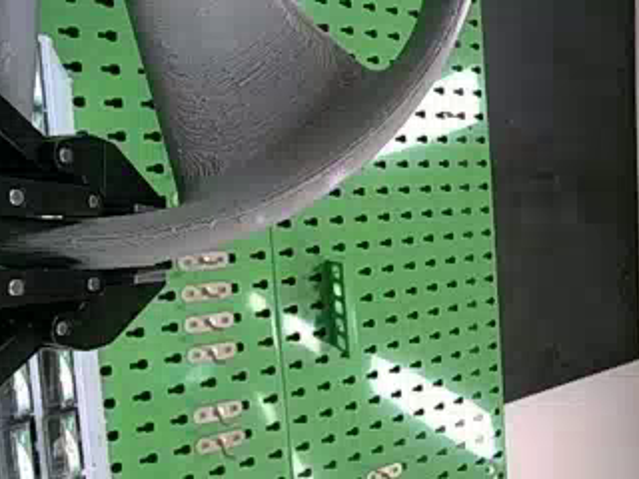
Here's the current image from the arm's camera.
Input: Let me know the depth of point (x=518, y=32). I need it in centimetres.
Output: 101.6 cm, roughly.
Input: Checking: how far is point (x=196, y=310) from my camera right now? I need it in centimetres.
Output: Point (x=196, y=310) sits about 69.3 cm away.
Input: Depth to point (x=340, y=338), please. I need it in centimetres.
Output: About 73.2 cm.
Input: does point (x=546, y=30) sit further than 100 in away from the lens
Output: No
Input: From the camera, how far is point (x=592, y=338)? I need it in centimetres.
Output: 113.3 cm from the camera.
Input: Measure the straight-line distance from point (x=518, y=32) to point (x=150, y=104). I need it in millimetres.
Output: Approximately 864 mm.
